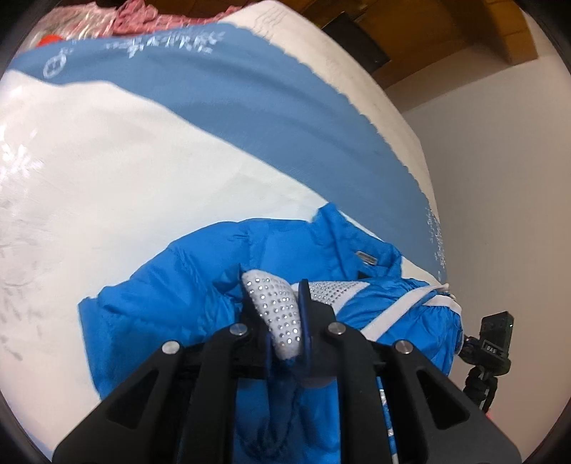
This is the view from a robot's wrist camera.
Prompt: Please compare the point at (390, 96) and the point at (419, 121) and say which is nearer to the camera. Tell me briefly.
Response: The point at (419, 121) is closest.

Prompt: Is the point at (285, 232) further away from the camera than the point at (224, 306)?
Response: Yes

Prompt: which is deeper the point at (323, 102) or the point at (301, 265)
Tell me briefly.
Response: The point at (323, 102) is deeper.

